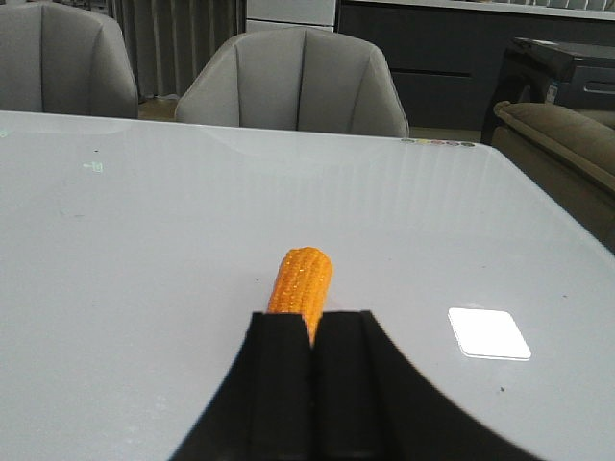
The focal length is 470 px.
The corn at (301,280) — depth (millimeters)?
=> around 378 mm
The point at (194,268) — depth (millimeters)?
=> around 457 mm
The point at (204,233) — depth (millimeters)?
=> around 517 mm
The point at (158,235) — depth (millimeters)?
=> around 508 mm
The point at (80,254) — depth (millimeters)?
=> around 463 mm
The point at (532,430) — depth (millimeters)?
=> around 314 mm
